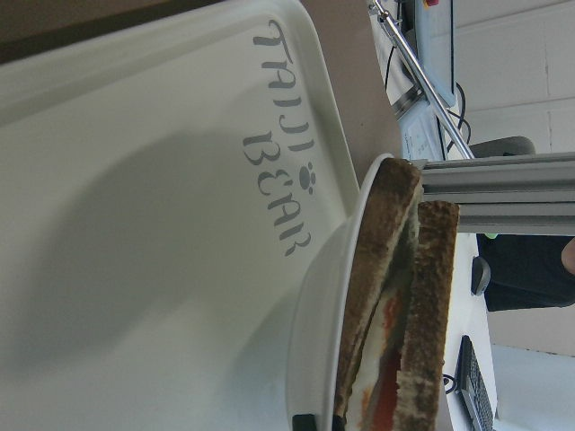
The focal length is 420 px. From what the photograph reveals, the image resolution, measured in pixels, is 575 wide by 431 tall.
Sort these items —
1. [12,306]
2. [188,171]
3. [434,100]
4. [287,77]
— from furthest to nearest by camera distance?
1. [434,100]
2. [287,77]
3. [188,171]
4. [12,306]

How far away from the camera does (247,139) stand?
0.220m

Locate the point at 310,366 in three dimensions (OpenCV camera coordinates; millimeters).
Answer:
(8, 52, 145)

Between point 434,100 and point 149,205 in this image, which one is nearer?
point 149,205

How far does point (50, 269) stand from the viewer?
0.138 metres

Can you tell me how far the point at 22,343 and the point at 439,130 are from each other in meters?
0.771

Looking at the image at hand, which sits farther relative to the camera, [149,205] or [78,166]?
[149,205]

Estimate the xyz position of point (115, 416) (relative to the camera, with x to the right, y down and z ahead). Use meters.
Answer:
(-0.065, 0.075, 0.157)

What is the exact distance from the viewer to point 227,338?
206 millimetres

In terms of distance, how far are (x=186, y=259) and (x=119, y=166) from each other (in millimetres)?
50

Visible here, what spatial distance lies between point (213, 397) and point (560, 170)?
29.8 centimetres

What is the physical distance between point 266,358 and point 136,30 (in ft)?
0.563

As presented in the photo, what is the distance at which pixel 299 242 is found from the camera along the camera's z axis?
0.259 m

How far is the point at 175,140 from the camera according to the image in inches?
7.17

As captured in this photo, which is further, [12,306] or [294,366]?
[294,366]

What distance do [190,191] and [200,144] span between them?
2.3 cm

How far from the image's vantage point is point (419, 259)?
0.158m

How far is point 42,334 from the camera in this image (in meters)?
0.136

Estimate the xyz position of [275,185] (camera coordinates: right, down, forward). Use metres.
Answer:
(-0.007, -0.019, 0.240)

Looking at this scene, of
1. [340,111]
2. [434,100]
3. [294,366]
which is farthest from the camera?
[434,100]

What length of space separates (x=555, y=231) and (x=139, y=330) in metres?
0.325

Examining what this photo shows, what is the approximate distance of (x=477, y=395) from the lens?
3.492 feet

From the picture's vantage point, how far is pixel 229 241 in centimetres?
20.9
